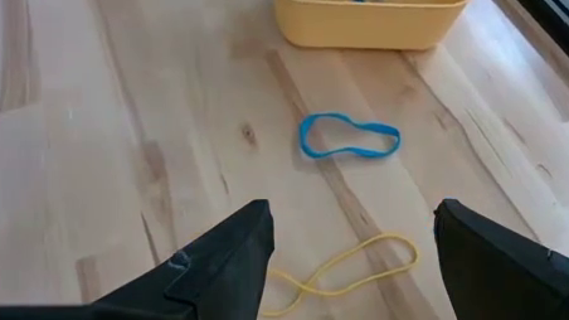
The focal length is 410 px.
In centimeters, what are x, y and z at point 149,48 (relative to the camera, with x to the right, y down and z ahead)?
(-10.7, -8.9, 33.5)

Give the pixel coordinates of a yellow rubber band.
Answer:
(343, 272)

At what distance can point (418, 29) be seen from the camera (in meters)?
0.298

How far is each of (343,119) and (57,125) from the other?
0.204 m

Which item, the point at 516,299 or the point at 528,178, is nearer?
the point at 516,299

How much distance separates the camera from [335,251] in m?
0.258

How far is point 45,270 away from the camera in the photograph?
0.850 ft

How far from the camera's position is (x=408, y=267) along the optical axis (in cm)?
25.2

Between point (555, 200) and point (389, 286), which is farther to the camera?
point (555, 200)

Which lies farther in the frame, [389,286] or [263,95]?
[263,95]

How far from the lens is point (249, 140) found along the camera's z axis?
29.6cm

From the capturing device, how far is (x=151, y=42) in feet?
1.109

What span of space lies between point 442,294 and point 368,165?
96 mm

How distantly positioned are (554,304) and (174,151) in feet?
0.864

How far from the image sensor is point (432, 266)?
0.252 m

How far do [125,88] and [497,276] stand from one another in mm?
301

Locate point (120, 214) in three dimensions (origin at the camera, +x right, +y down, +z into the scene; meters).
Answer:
(-0.104, 0.035, 0.273)

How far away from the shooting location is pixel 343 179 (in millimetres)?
280
